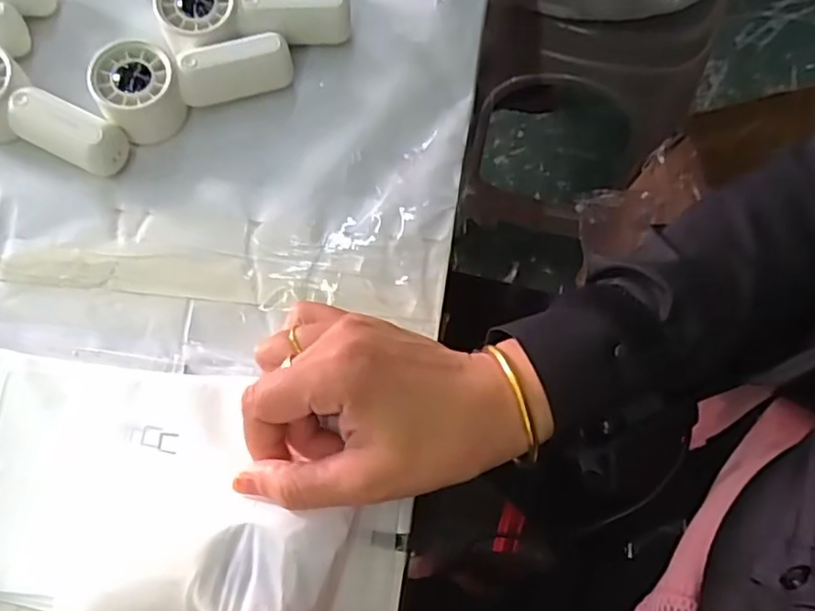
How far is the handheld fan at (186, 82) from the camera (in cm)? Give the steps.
Opposite edges: (87, 86), (293, 77)
Physical span: about 11.9 cm
Span in pixels = sqrt((293 - 87)^2 + (86 - 77)^2) = 206 px
Focal length: about 660 px
Distance = focal length * physical span / span in pixels = 660 * 11.9 / 206 = 38.1 cm
